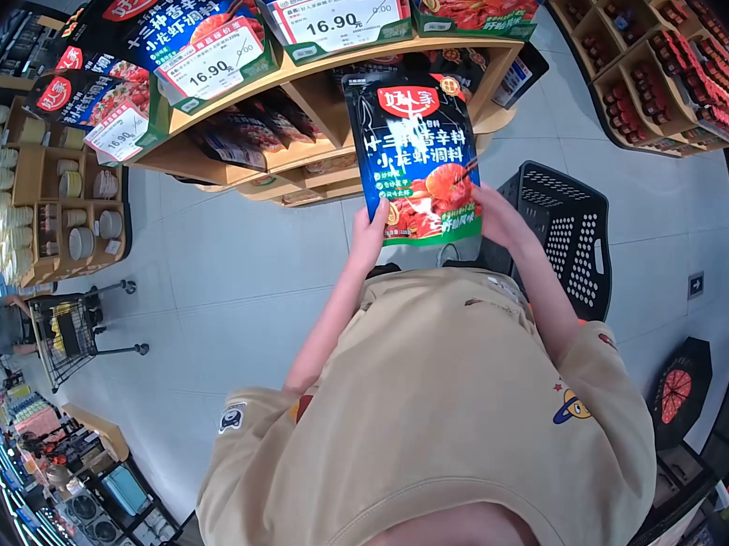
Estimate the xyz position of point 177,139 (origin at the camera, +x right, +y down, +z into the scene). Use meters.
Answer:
(-0.376, -0.274, 0.446)

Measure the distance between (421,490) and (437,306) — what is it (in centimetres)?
23.4

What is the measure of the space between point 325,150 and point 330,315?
512mm

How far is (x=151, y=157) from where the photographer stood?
42.5 centimetres

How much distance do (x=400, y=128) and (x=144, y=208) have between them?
2.275 metres

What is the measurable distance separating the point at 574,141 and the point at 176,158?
184.9 centimetres

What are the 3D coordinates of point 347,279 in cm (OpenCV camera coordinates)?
(-2.3, 0.9, 39.2)

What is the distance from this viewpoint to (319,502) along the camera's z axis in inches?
5.69

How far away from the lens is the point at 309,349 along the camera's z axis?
390 millimetres

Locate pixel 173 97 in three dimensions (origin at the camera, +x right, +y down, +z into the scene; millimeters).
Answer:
(-272, -255, 287)

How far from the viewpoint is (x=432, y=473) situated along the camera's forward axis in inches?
5.42

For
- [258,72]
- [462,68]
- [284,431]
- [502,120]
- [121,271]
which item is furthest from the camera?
[121,271]

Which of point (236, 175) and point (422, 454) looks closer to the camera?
point (422, 454)

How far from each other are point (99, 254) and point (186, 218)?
862 mm

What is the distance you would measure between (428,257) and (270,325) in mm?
975

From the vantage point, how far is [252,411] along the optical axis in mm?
305

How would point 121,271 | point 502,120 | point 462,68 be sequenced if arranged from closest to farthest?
point 462,68 → point 502,120 → point 121,271

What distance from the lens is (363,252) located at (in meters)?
0.389

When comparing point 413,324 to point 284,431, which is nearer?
point 284,431

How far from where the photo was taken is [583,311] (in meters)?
0.800

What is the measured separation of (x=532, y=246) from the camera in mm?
371

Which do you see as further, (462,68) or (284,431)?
(462,68)

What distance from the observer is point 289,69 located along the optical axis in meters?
0.315
